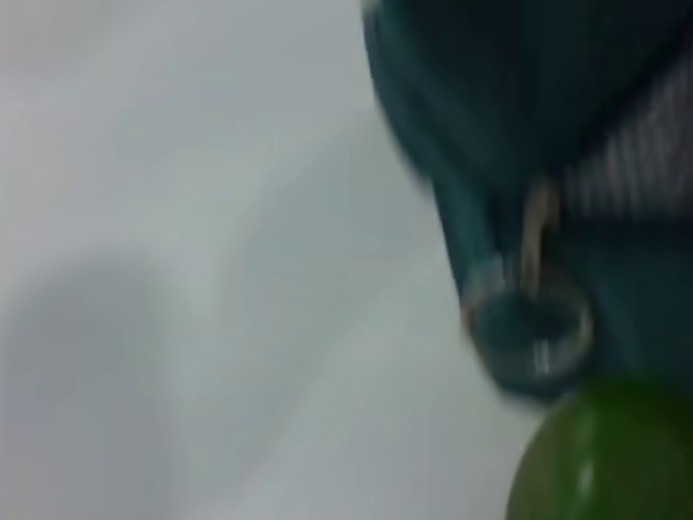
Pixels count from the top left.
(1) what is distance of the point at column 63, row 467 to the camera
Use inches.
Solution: 16.8 in
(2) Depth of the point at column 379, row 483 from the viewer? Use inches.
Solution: 14.7 in
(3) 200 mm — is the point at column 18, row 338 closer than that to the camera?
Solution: no
